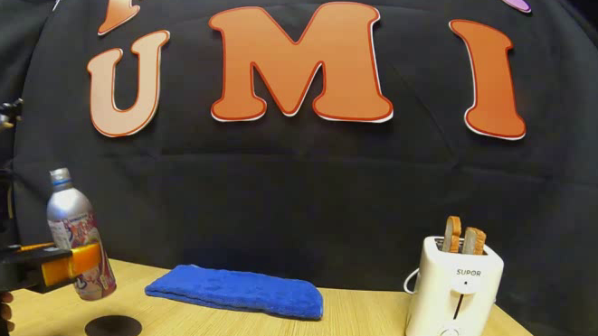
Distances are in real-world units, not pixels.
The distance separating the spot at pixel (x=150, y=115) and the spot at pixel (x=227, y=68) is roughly 8.9 in.
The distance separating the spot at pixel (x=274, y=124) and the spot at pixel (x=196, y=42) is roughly 11.9 in.
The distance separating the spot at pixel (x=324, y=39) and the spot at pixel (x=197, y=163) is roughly 16.1 in.
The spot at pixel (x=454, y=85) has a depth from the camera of 19.2 in.
